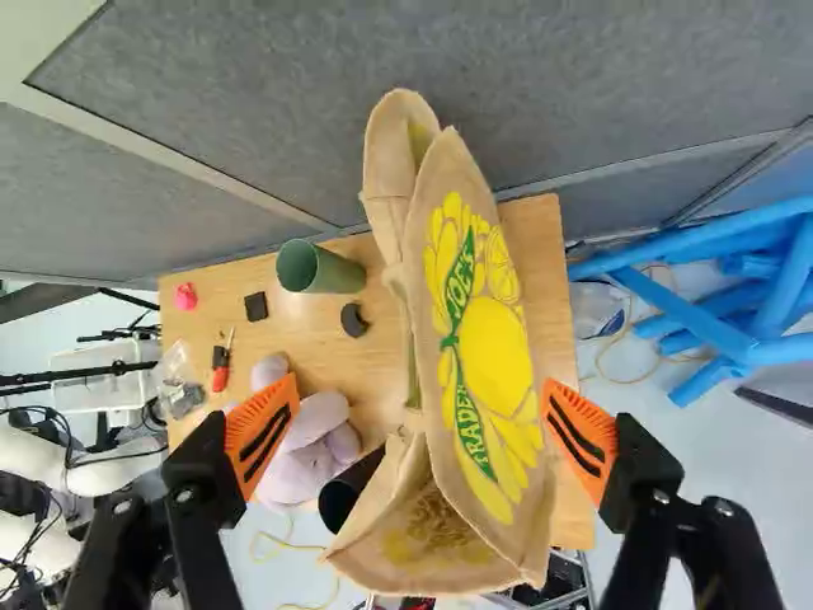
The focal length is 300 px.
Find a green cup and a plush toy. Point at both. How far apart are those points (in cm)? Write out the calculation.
Green cup: at (339, 272), depth ~ 55.5 cm
Plush toy: at (320, 445), depth ~ 56.5 cm
Gap across the image ~ 32.3 cm
Depth gap = 56.5 - 55.5 = 1.0 cm
Straight-line distance = sqrt(gap across the image**2 + depth gap**2) = sqrt(32.3**2 + 1.0**2) = 32.3 cm
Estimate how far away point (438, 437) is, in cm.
28.3
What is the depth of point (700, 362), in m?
1.029
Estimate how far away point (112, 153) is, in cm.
37.4
